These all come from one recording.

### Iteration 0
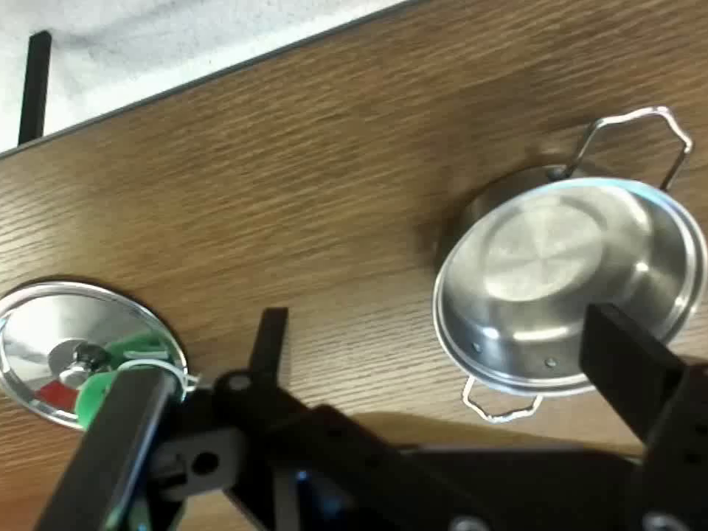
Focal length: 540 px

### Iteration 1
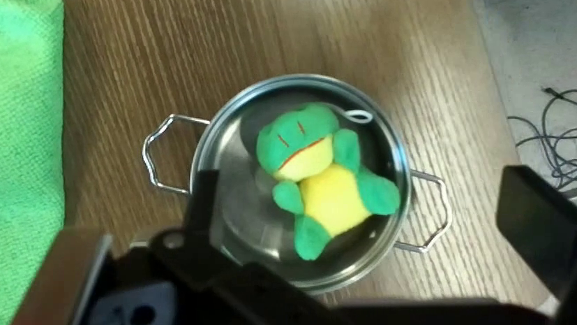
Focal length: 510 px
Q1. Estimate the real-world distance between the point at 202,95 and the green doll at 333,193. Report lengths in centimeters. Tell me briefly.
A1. The estimated distance from the green doll at 333,193 to the point at 202,95 is 8.5 cm.

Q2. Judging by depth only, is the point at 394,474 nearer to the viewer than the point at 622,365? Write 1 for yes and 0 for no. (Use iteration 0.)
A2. 1

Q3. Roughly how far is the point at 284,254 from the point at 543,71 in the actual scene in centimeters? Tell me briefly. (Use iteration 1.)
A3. Straight-line distance, the point at 284,254 to the point at 543,71: 114.1 cm.

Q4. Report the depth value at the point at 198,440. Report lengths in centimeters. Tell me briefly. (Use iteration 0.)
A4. In camera coordinates, the point at 198,440 has a depth of 10.4 cm.

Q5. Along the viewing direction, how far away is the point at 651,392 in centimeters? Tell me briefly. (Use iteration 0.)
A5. The point at 651,392 sits 12.8 cm from the camera.

